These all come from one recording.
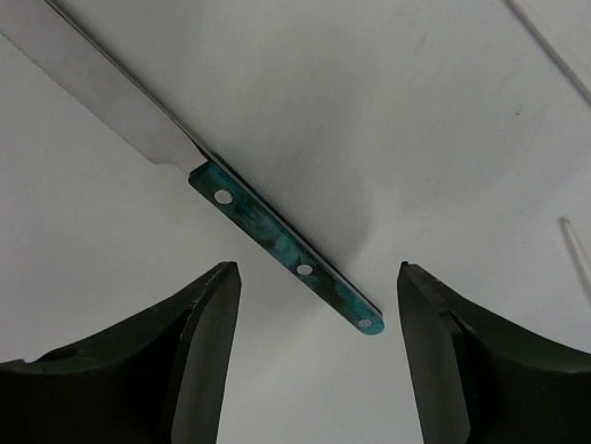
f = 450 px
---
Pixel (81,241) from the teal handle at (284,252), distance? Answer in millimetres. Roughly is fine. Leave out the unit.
82
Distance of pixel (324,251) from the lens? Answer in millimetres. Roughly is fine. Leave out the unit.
182
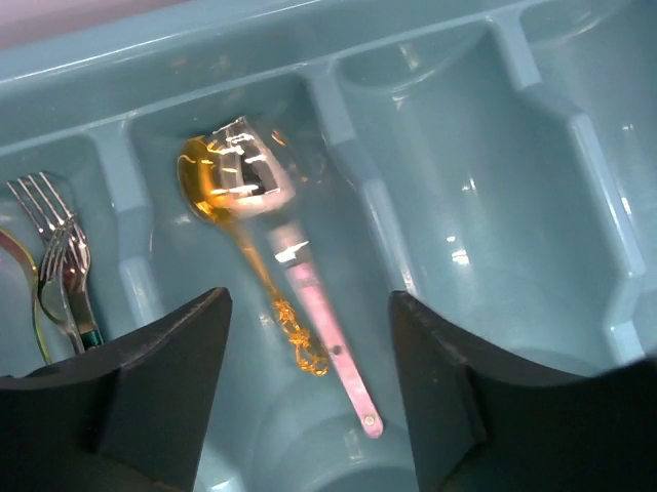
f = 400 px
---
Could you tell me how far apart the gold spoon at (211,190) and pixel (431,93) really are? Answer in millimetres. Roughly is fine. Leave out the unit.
158
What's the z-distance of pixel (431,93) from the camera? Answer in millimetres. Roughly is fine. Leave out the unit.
267
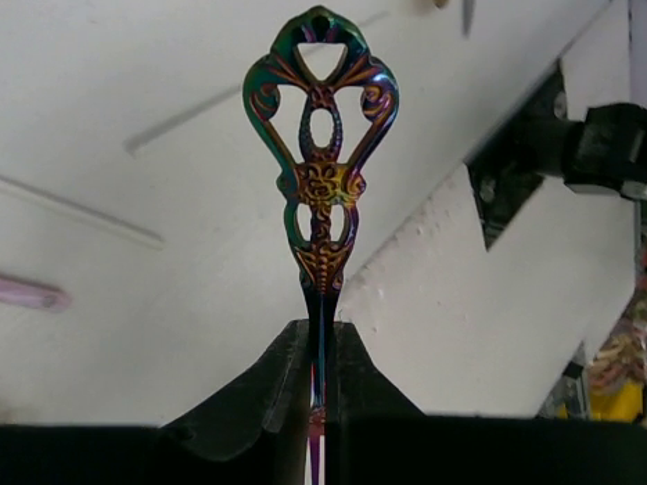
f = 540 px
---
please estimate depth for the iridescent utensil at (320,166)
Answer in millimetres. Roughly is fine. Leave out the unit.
119
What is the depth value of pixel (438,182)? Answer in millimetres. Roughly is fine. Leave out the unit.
515
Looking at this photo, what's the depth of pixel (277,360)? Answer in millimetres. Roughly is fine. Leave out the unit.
112
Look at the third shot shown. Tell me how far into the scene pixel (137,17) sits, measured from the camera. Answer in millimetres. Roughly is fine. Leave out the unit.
298
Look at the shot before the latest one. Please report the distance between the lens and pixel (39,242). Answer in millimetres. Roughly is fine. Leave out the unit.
233
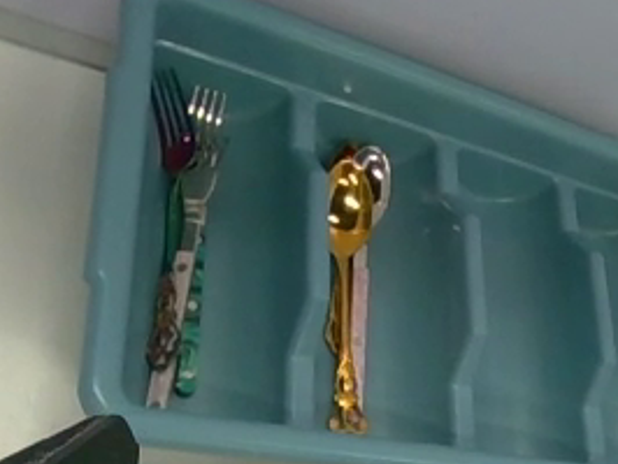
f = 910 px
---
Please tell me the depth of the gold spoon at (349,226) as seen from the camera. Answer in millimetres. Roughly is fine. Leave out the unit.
647
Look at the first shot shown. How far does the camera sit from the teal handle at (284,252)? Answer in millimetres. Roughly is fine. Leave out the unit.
173
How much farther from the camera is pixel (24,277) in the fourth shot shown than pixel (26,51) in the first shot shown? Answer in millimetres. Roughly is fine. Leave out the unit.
434
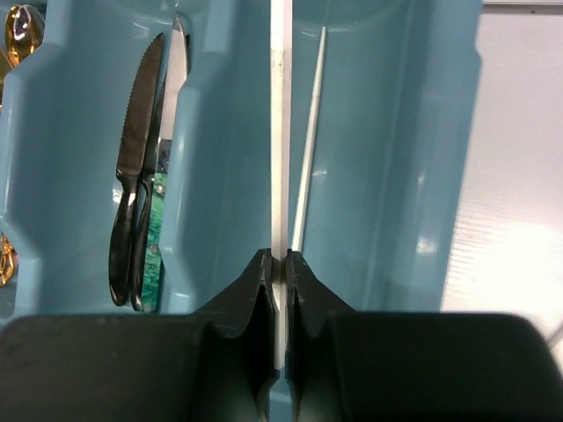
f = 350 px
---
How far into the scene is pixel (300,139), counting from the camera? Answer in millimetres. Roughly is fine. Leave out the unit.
247
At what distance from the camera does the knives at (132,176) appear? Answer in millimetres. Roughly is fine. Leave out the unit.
270
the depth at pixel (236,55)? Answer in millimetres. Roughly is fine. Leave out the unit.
216
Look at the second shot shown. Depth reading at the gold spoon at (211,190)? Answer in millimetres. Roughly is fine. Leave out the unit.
238
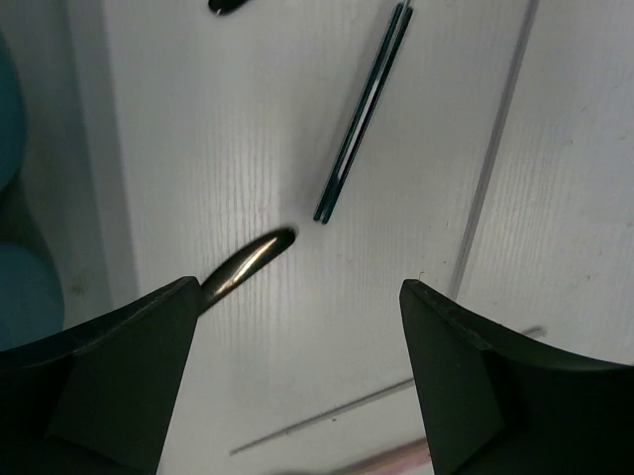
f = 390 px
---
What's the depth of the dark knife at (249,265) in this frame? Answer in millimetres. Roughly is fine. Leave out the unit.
237
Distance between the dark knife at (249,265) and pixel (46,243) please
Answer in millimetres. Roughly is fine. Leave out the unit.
135
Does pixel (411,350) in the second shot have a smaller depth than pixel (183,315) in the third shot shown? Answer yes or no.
yes
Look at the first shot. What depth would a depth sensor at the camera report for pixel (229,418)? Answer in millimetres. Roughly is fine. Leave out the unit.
297
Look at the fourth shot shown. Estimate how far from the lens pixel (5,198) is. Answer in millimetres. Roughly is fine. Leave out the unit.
579
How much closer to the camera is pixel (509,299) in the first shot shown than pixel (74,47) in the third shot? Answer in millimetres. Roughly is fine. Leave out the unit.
78
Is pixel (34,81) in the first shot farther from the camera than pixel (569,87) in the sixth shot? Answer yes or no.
no
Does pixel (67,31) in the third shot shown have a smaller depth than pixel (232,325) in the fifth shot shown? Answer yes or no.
no
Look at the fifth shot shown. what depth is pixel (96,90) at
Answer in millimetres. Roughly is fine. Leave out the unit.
259
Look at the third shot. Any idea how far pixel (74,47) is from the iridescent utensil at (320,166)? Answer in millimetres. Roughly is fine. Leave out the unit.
219
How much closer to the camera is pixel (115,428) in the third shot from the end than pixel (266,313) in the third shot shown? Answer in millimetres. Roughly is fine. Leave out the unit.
259
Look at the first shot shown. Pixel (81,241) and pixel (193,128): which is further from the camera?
pixel (81,241)
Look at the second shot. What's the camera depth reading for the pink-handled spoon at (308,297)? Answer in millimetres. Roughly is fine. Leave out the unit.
253
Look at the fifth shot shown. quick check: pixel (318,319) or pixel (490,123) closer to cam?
pixel (318,319)
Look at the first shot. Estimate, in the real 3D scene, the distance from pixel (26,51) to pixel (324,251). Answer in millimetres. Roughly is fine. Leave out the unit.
119
